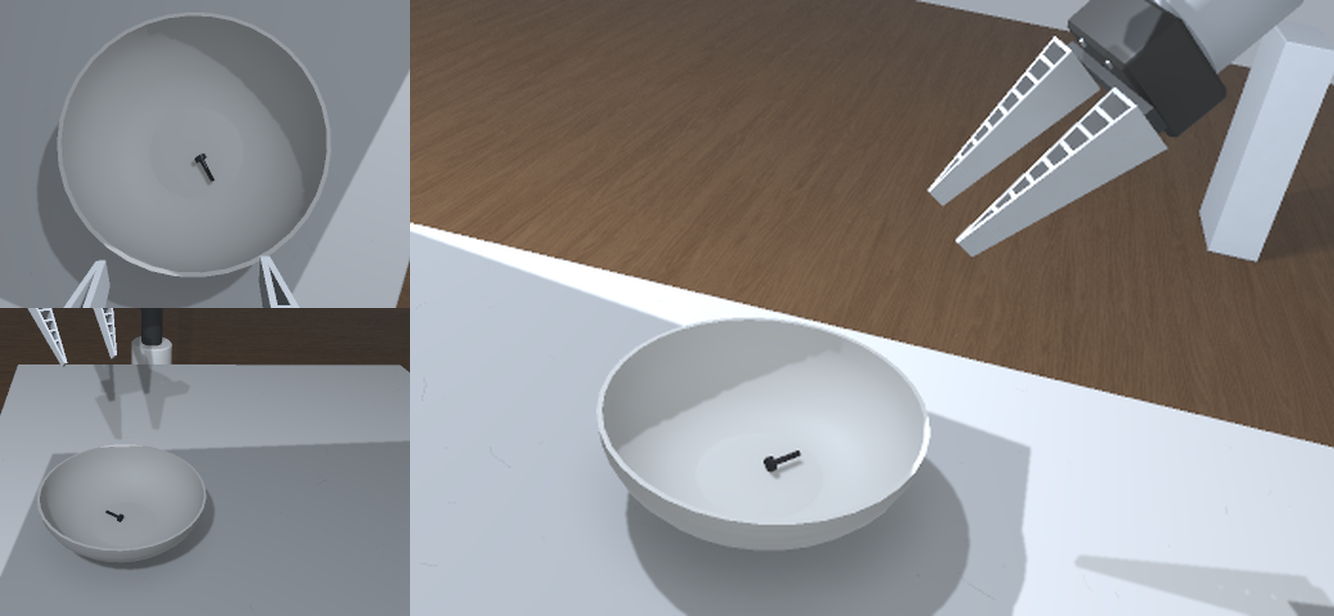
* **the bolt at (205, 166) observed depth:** 34 cm
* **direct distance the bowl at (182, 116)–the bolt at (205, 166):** 5 cm
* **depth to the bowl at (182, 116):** 35 cm
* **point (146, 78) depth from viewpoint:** 35 cm
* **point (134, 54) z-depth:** 33 cm
